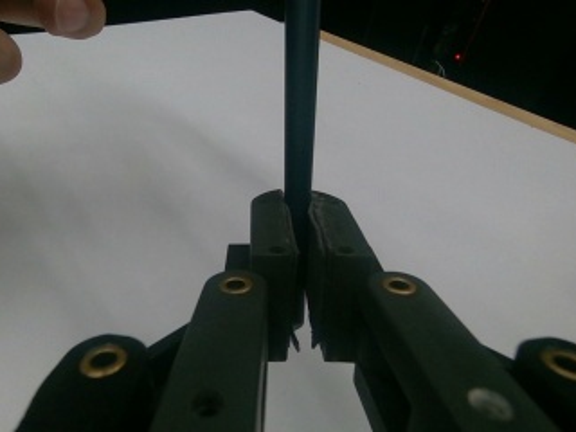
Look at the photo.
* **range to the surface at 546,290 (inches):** 8.0
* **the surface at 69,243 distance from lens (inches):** 7.1
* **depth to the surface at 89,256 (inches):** 6.9
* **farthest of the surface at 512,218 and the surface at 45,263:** surface at 512,218
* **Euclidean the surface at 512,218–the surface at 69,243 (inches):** 9.9
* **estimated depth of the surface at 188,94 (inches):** 12.6
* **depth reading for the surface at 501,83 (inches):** 63.7
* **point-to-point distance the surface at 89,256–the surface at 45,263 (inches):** 0.7
